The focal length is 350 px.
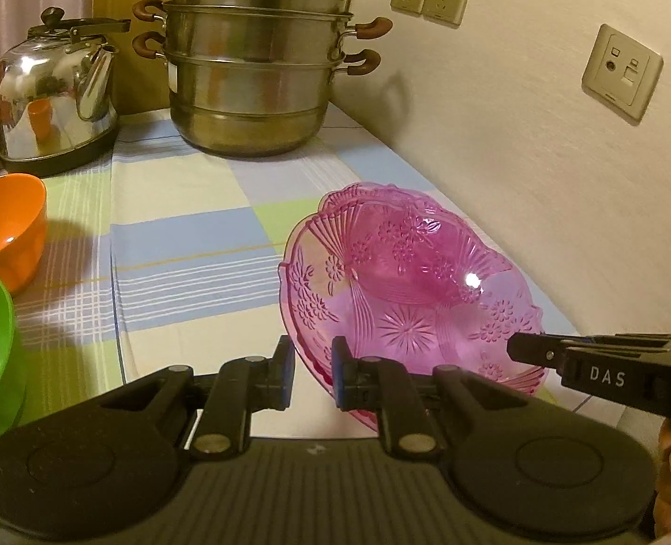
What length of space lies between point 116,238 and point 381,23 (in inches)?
17.40

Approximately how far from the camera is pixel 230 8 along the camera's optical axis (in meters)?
0.320

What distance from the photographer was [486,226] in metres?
0.481

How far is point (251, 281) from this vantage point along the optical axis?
1.070 feet

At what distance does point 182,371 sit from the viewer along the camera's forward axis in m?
0.091

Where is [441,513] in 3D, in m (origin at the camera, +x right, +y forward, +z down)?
(0.017, 0.044, 0.038)

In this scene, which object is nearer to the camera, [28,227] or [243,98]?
[28,227]

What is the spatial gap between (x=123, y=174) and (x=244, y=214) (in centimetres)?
19.7

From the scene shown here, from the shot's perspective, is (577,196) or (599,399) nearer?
(599,399)

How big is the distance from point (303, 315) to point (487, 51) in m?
0.455

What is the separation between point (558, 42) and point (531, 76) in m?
0.065

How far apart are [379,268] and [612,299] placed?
31.6 centimetres

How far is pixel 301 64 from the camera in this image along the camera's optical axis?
0.400 m

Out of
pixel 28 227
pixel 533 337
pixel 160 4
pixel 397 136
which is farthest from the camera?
pixel 397 136

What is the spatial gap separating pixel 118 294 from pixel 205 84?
29.2 centimetres

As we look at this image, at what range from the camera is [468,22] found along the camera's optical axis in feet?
1.292

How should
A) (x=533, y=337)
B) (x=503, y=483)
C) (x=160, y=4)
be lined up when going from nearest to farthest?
(x=503, y=483) < (x=533, y=337) < (x=160, y=4)

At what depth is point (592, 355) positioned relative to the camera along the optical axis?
0.433 feet

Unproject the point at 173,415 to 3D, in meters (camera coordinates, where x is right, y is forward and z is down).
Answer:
(-0.038, 0.073, 0.035)

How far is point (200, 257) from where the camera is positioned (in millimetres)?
333

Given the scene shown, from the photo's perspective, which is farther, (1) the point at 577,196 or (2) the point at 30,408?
(1) the point at 577,196

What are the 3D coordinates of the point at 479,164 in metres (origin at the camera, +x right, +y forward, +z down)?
(0.212, 0.467, -0.156)

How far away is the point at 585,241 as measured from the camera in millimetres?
348
